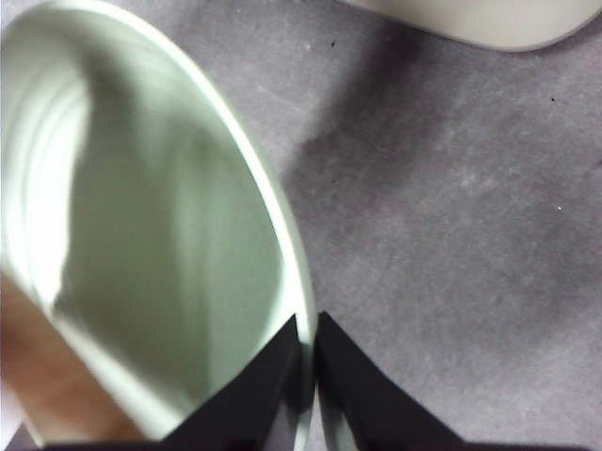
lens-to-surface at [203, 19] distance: 38.2 cm
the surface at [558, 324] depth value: 22.1 cm
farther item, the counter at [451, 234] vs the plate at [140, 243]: the counter
